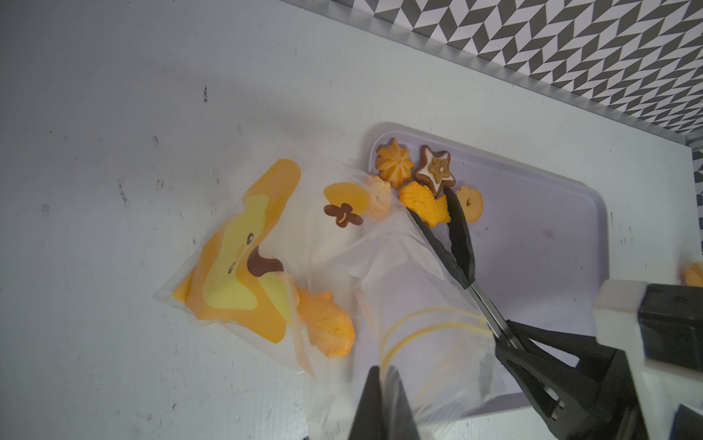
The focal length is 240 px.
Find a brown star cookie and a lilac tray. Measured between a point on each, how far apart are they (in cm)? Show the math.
Brown star cookie: at (433, 173), depth ≈ 27.5 cm
Lilac tray: at (540, 230), depth ≈ 34.7 cm
Gap in the image plane ≈ 17.9 cm
Depth gap = 34.7 − 27.5 = 7.2 cm
Distance = √(gap in the image plane² + depth gap²) = √(17.9² + 7.2²) = 19.3 cm
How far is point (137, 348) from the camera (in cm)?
18.2
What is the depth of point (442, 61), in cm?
32.3
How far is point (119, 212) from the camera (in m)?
0.19
